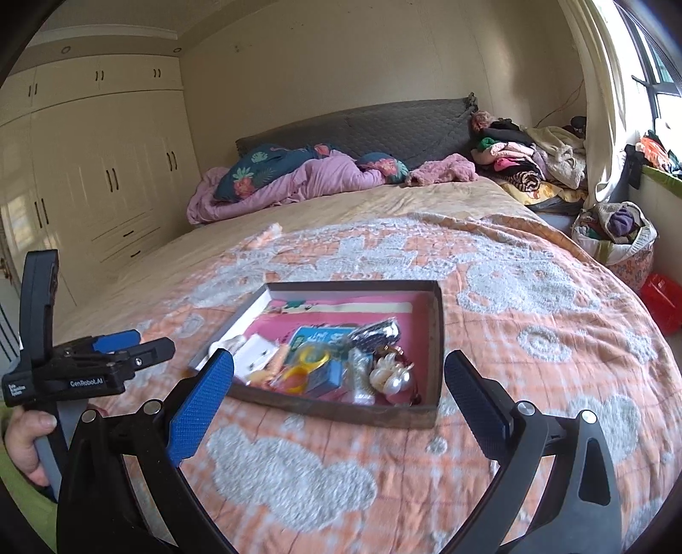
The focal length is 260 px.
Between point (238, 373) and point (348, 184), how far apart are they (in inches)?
53.79

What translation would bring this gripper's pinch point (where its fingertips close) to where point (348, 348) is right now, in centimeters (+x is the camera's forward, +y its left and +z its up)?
(18.3, -1.0, -4.7)

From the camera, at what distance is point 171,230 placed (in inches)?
88.24

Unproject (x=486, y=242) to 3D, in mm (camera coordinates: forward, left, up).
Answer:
(548, -351, 90)

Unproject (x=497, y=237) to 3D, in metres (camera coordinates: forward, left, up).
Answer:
(0.548, -0.385, 0.103)

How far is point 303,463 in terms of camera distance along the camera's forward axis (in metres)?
0.20

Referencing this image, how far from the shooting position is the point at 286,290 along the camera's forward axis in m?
0.46

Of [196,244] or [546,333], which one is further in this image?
[196,244]

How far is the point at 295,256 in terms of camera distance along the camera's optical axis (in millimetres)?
666

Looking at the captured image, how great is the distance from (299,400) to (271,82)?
2690 millimetres

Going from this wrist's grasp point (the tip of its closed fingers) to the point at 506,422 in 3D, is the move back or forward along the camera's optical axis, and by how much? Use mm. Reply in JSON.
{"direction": "back", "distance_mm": 72}

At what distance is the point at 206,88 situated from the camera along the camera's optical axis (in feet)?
6.67

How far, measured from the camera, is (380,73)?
1.69 meters

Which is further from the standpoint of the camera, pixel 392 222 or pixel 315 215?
pixel 315 215

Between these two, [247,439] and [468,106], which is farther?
[468,106]

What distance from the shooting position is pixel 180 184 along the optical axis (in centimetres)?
230.0

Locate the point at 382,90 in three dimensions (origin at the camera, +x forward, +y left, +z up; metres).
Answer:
(1.759, -0.363, 1.596)

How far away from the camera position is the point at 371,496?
0.16 meters

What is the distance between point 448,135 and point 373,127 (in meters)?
0.59

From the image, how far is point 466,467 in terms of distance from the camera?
0.524 ft

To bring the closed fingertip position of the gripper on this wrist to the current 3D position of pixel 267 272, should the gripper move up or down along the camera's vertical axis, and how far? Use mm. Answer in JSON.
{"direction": "up", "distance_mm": 55}

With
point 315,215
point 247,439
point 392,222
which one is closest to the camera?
point 247,439

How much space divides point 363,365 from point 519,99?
97.85 inches

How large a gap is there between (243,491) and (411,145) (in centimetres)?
208.5

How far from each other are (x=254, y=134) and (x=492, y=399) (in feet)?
8.97

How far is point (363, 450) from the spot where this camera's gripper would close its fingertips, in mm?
147

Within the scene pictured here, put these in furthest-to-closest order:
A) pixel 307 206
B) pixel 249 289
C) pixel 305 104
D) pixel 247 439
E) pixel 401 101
pixel 305 104 → pixel 401 101 → pixel 307 206 → pixel 249 289 → pixel 247 439
